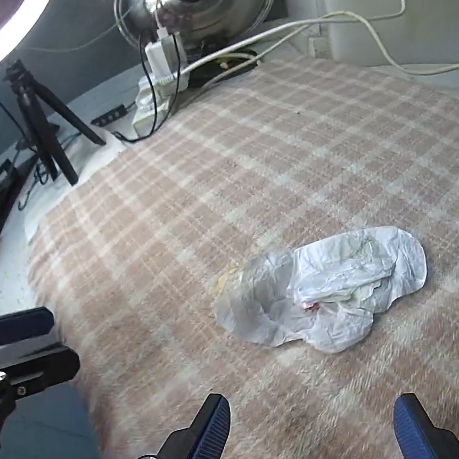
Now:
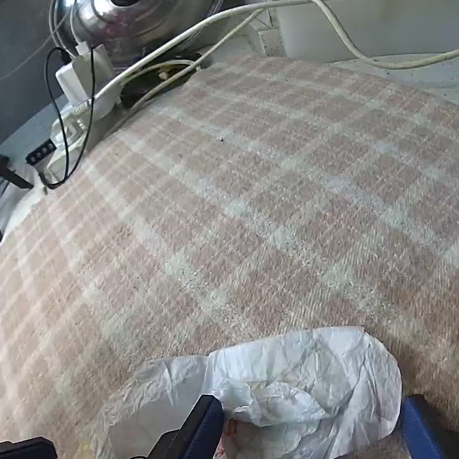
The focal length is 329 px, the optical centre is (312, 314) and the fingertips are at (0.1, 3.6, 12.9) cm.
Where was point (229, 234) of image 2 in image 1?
[319, 165]
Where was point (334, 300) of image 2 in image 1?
[393, 199]
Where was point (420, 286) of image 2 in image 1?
[442, 195]
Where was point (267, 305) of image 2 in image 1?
[352, 200]
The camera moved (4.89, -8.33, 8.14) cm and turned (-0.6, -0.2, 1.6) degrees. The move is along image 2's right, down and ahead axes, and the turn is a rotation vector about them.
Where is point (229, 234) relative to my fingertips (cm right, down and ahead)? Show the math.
In image 1: (319, 165)
Lens distortion: significant, but it mostly cancels in the depth
Corrected for the turn = (319, 165) rotated by (0.6, 0.2, -1.6) degrees = (316, 161)
Shift in x = 316 - 229 = 87 px
Pixels from centre = 316 - 312 = 4 px
Depth = (focal length · move right - pixels from centre · move ahead) / shift = (329 · 4.89 - 4 · 8.14) / 87 = (1608.81 - 32.56) / 87 = 1576.25 / 87 = 18.1 cm
Right of the camera ≈ -4.8 cm
Down from the camera ≈ -4.6 cm
From the fingertips = (right, down, depth) - fingertips = (-4.8, -4.6, 18.1) - (0.1, 3.6, 12.9) = (-4.9, -8.2, 5.2) cm
Would closing now pinch that exact spot? no
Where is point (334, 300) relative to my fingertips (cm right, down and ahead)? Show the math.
In image 1: (393, 199)
Lens distortion: too large to triangulate
Depth by eye ≈ 14.6 cm
Right of the camera = (x - centre x) · depth / focal length = (334 - 312) · 14.6 / 329 = 1.0 cm
Down from the camera = (y - centre y) · depth / focal length = (300 - 314) · 14.6 / 329 = -0.6 cm
From the fingertips = (right, down, depth) - fingertips = (1.0, -0.6, 14.6) - (0.1, 3.6, 12.9) = (0.9, -4.2, 1.7) cm
Would closing now pinch that exact spot? no
